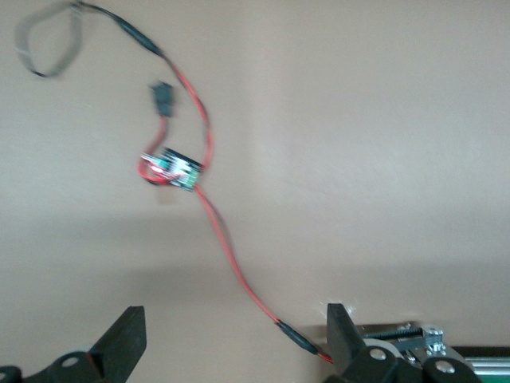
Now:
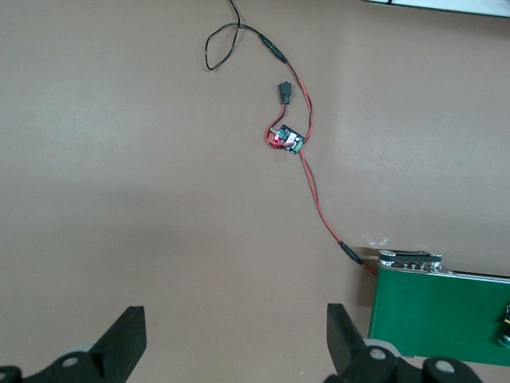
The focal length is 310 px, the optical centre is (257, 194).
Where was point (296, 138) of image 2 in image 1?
[187, 167]
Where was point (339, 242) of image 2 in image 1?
[276, 322]
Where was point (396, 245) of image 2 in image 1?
[368, 315]
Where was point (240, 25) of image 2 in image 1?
[82, 5]
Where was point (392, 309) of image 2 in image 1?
out of view
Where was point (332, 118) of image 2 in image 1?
[241, 129]
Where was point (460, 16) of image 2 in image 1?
out of view
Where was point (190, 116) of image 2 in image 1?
[20, 151]
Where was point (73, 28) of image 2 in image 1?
out of view
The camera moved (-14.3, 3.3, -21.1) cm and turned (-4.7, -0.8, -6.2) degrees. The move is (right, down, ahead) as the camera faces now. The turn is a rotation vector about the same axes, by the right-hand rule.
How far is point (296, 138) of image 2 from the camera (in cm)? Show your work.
Match in image 1: (187, 167)
Lens distortion: small
Corrected for the turn = (187, 167) rotated by (4.7, 0.8, 6.2) degrees = (195, 134)
Parallax in x = 195 - 296 = -101 px
Pixels from centre = 195 - 257 = -62 px
Depth = (focal length * move right - pixels from centre * move ahead) / parallax = (310 * (-14.3) - (-62) * (-21.1)) / (-101) = (-4433 - 1308.2) / (-101) = -5741.2 / (-101) = 56.8 cm
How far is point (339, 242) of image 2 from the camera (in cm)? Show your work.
Match in image 1: (276, 322)
Lens distortion: small
Corrected for the turn = (276, 322) rotated by (4.7, 0.8, 6.2) degrees = (268, 295)
Parallax in x = 268 - 339 = -71 px
Pixels from centre = 268 - 257 = 11 px
Depth = (focal length * move right - pixels from centre * move ahead) / parallax = (310 * (-14.3) - 11 * (-21.1)) / (-71) = (-4433 - (-232.1)) / (-71) = -4200.9 / (-71) = 59.2 cm
